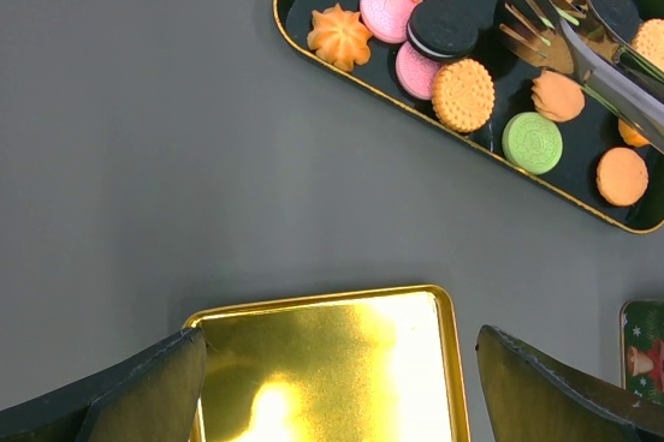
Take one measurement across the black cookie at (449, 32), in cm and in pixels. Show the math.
Physical span ≈ 4.5 cm
Edge pixels: (412, 14), (474, 45)
Apparent span = √((474 - 412)² + (45 - 14)²) = 69 px
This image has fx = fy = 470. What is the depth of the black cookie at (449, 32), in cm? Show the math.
Distance = focal length × physical span / apparent span = 470 × 4.5 / 69 = 30.7 cm
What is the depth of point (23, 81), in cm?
27.3
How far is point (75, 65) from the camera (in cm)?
27.9
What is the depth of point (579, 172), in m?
0.346
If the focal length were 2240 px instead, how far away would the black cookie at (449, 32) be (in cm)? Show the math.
Distance = focal length × physical span / apparent span = 2240 × 4.5 / 69 = 146.1 cm
